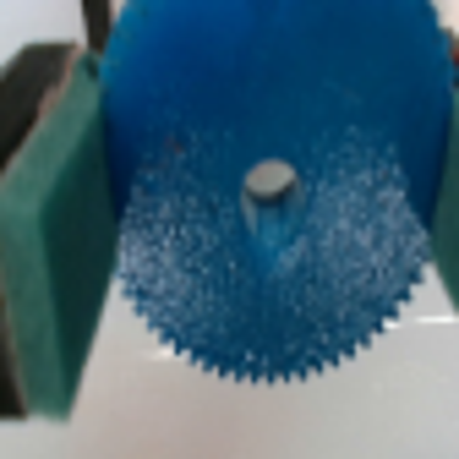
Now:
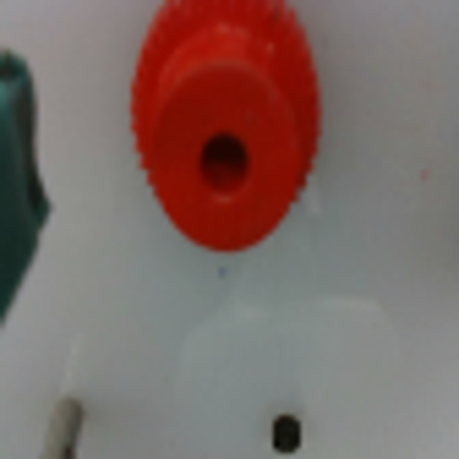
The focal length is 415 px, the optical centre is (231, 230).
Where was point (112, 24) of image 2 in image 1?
out of view
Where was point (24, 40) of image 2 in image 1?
out of view
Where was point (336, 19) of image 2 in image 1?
out of view
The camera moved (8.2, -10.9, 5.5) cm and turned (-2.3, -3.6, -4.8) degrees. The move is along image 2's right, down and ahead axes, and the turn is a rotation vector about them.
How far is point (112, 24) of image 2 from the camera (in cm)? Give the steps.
Same point in image 1: out of view, so can't triangulate
Depth ≈ 21.3 cm
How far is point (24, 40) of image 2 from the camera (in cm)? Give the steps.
Same point in image 1: out of view, so can't triangulate
Depth ≈ 21.7 cm
